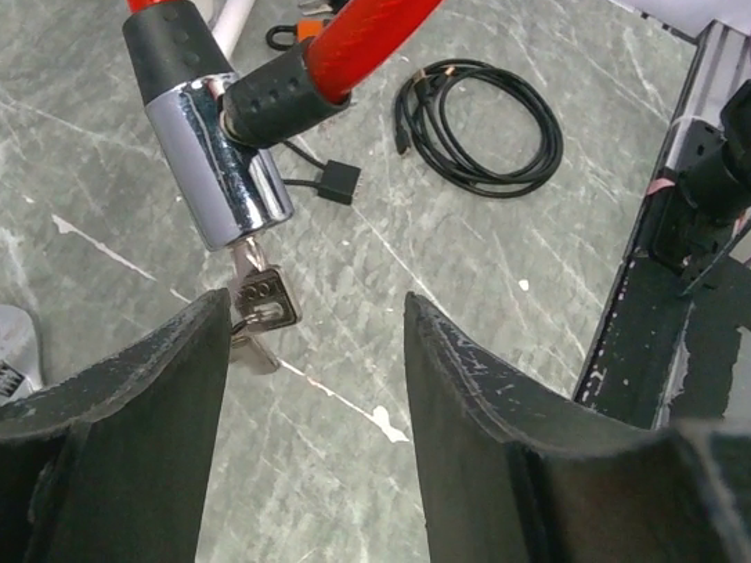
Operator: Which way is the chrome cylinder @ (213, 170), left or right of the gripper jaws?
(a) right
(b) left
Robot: b
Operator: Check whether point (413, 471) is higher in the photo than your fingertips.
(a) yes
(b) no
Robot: b
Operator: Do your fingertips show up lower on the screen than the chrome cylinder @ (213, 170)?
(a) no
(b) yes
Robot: b
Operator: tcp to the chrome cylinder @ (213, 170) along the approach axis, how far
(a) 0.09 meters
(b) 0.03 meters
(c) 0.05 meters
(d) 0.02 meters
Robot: d
